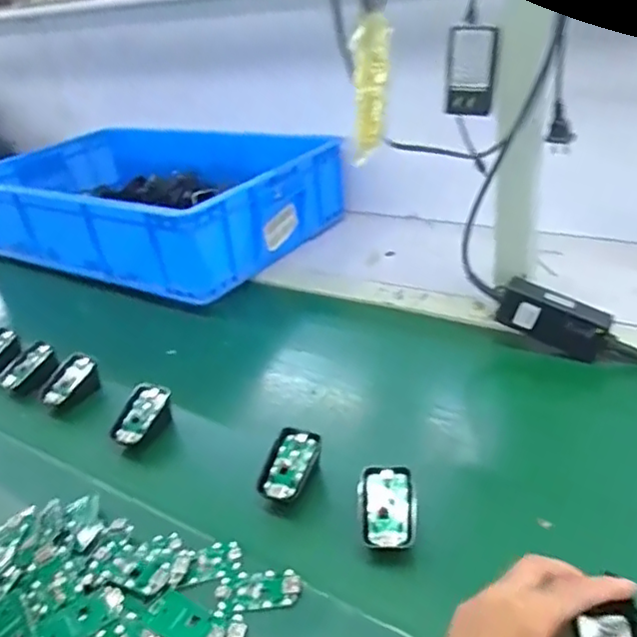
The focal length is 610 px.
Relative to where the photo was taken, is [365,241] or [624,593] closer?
[624,593]

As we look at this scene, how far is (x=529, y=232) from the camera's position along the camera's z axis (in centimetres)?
68.0

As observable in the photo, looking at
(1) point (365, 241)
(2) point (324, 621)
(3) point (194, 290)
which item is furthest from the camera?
(1) point (365, 241)

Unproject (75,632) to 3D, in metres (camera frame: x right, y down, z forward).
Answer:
(-0.178, 0.230, 0.446)

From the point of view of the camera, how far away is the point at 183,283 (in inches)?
34.90

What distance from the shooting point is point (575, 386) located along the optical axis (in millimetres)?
689

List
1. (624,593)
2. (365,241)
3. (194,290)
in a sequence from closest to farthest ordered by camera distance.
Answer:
(624,593), (194,290), (365,241)

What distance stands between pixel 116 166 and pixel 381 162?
71.9 cm

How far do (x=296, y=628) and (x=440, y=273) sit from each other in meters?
0.545

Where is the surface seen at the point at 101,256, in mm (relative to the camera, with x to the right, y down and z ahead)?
(-341, -98, 959)

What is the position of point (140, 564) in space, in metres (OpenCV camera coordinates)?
(-0.143, 0.197, 0.489)

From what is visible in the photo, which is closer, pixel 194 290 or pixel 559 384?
pixel 559 384

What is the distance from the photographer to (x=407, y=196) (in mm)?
1099

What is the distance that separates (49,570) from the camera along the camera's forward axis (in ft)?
1.602

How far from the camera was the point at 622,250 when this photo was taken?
0.843 meters

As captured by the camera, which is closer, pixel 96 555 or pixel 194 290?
pixel 96 555

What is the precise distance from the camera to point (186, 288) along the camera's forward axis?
0.887 metres

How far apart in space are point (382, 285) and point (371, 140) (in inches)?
23.30

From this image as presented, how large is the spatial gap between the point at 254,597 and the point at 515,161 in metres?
0.484

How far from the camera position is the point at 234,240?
88.1 centimetres

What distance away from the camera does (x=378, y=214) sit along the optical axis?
111.6 centimetres

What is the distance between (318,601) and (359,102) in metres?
0.359

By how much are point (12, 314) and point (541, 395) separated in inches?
38.38
